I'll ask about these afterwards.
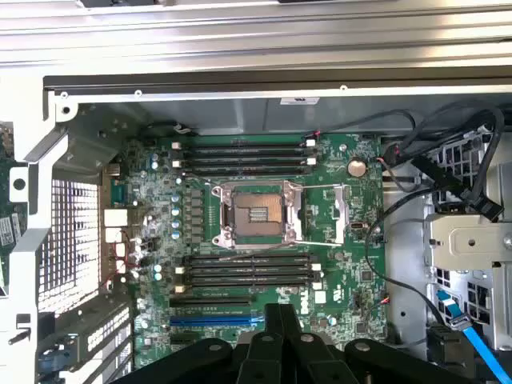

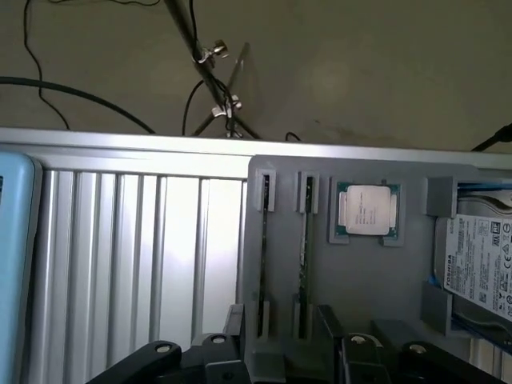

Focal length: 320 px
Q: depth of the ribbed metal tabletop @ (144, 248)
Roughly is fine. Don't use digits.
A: two hundred ninety millimetres
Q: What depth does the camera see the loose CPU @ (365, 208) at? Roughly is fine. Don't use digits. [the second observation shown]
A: two hundred sixty-seven millimetres
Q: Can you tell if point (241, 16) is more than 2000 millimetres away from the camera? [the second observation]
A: no
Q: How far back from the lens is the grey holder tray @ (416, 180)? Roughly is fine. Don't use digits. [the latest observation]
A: two hundred eighty millimetres
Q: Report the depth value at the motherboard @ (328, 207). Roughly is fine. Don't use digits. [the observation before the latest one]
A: three hundred fifty-nine millimetres
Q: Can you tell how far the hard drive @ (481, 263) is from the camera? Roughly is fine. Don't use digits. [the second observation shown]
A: two hundred fifteen millimetres
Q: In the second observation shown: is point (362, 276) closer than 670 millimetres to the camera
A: yes
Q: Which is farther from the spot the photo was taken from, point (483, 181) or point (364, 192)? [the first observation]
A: point (364, 192)
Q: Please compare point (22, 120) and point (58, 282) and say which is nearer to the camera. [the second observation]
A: point (58, 282)
